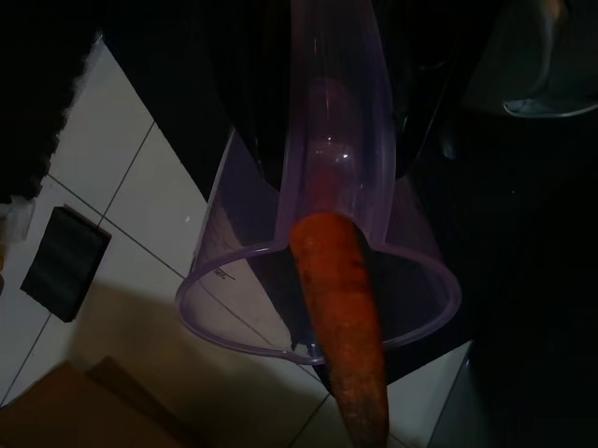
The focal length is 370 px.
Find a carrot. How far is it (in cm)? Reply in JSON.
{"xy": [324, 246], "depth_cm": 9.5}
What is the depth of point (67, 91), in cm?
78.6
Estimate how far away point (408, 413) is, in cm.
70.3
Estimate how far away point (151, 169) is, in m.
0.784
